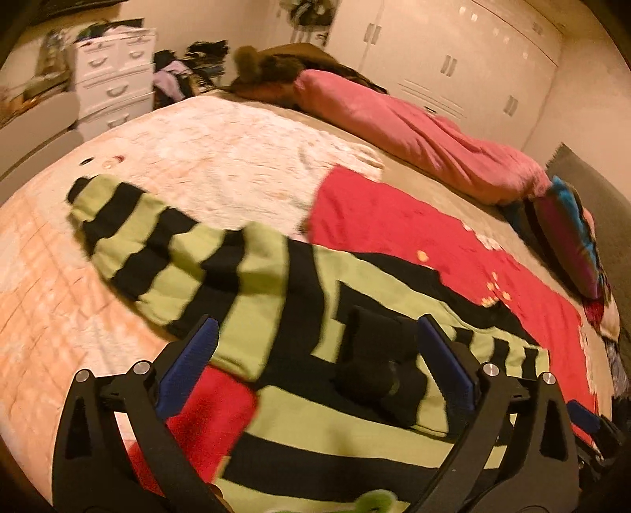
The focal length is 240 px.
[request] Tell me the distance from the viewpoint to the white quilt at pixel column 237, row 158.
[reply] 40.8 centimetres
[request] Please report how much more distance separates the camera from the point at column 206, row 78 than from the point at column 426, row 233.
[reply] 104.5 centimetres
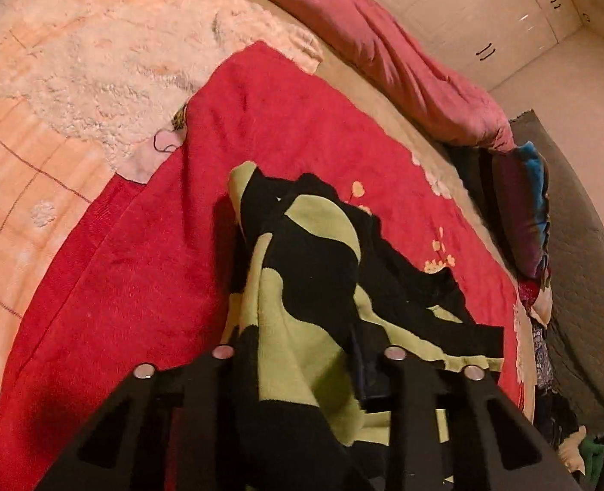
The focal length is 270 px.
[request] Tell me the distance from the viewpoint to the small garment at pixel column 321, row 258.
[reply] 11.7 centimetres
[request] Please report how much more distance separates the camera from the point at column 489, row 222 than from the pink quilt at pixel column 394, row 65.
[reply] 18.9 centimetres
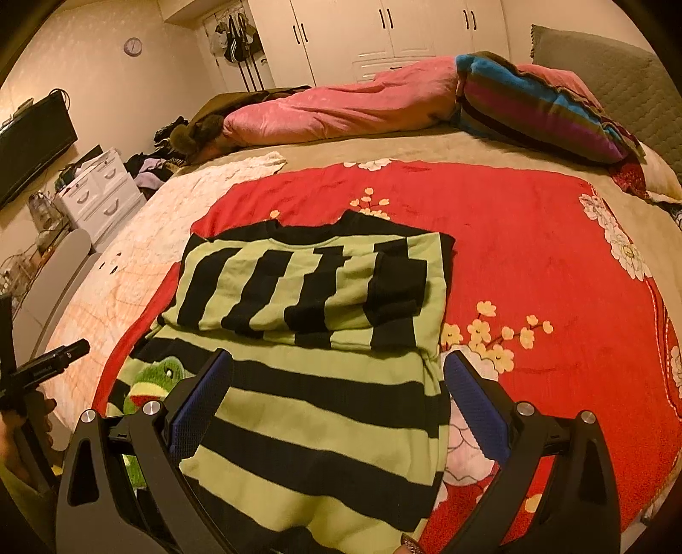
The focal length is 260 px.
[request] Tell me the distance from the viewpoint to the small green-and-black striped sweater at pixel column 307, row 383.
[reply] 23.5 centimetres
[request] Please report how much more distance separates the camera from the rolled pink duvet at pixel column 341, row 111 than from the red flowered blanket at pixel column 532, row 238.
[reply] 38.1 centimetres
